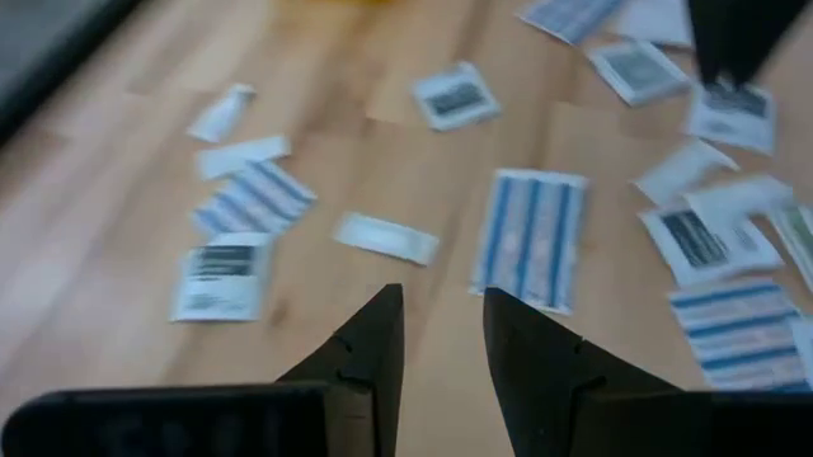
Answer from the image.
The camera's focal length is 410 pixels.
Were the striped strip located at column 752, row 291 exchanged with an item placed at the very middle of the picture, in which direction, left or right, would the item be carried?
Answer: right
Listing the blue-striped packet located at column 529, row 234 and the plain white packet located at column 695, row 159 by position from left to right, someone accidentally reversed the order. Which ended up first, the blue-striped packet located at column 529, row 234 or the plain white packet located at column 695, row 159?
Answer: the plain white packet
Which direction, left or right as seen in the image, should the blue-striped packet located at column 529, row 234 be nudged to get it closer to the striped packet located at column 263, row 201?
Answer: left
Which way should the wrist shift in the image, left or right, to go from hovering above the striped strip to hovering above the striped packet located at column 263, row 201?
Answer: left
